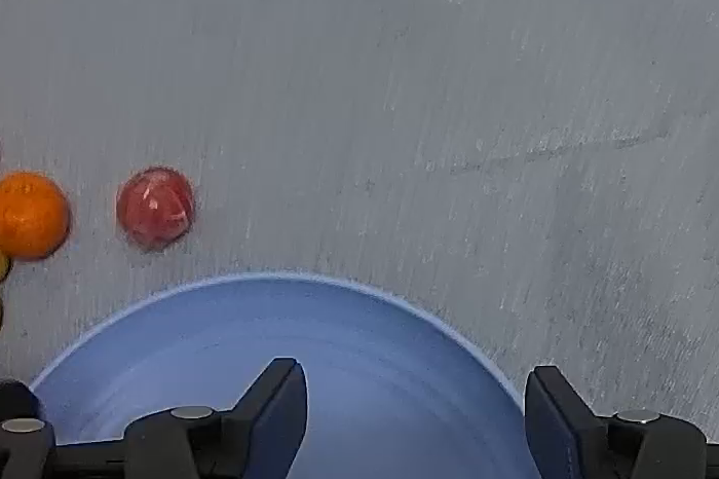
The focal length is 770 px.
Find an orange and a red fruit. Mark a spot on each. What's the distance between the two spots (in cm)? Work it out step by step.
Orange: at (27, 213), depth: about 29.4 cm
Red fruit: at (158, 199), depth: about 29.1 cm
Gap in the image plane: about 6.3 cm
Depth gap = 29.4 - 29.1 = 0.3 cm
Total distance = sqrt(gap in the image plane^2 + depth gap^2) = sqrt(6.3^2 + 0.3^2) = 6.3 cm
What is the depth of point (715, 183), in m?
0.272
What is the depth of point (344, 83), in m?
0.335
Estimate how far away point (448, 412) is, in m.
0.232
